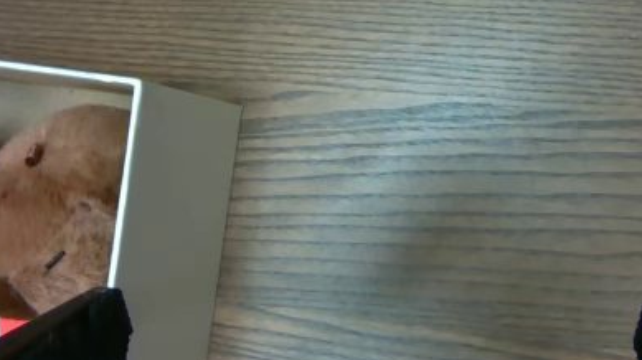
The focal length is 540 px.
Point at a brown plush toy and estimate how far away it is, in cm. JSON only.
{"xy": [25, 241], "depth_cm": 19.7}
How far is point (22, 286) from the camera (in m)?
0.195
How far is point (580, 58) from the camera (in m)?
0.280
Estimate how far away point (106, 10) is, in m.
0.317
